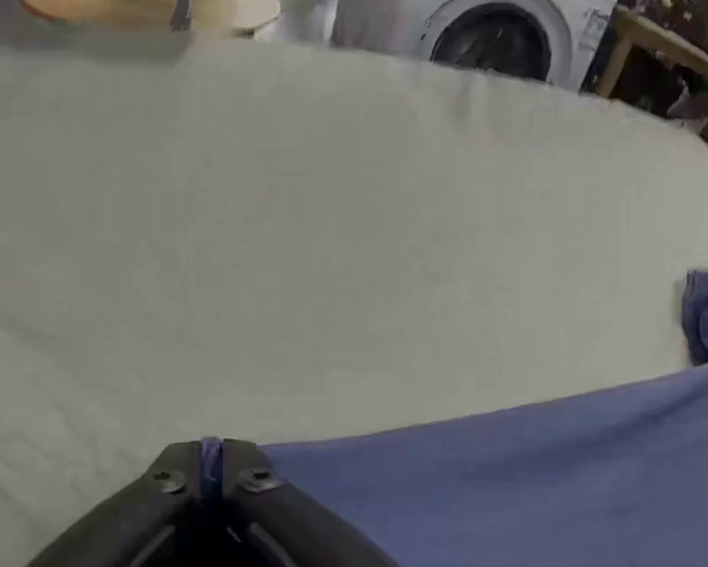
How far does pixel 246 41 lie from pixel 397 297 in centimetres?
49.5

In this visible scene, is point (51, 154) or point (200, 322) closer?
point (200, 322)

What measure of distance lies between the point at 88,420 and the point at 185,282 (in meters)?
0.116

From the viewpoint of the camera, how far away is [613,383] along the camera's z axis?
0.371m

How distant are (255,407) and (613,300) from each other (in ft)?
1.186

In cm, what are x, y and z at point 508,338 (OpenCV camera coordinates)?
(12.0, 4.3, 36.9)

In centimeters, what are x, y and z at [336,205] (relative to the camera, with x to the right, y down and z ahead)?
(-1.4, -6.6, 41.5)

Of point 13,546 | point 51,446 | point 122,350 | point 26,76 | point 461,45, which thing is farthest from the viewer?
point 461,45

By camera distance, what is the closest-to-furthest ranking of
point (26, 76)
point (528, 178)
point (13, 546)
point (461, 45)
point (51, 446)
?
point (13, 546) → point (51, 446) → point (26, 76) → point (528, 178) → point (461, 45)

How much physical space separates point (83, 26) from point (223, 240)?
1.614 ft

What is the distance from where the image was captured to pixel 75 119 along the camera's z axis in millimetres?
392

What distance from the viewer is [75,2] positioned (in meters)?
0.957

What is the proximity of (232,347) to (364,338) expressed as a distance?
8.8 cm

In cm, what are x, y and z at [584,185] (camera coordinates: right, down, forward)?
(31.0, -11.6, 60.4)

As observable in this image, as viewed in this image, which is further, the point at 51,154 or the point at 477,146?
the point at 477,146

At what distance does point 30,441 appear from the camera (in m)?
0.202

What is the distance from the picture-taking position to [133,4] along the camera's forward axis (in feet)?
3.348

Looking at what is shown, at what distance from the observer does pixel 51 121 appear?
38.0 centimetres

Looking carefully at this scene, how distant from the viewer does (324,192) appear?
1.384ft

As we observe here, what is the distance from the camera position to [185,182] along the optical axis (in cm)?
37.6

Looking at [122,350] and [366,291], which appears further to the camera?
[366,291]

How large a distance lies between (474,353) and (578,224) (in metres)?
0.269

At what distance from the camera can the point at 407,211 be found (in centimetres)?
44.0
